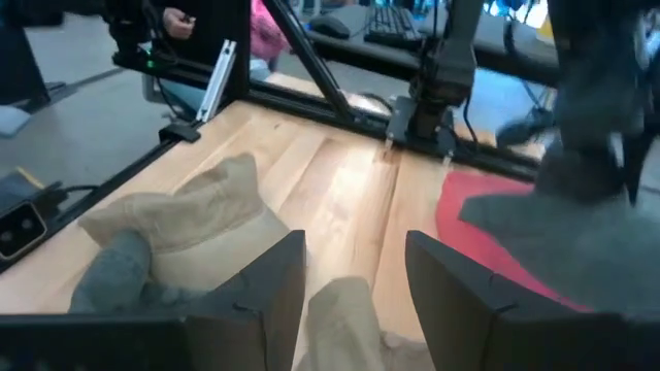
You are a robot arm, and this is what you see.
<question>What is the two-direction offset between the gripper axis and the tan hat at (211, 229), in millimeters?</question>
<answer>Shift 120 millimeters to the left and 92 millimeters down.</answer>
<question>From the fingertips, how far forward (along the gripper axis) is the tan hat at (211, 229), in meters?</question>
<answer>0.186 meters or so.</answer>
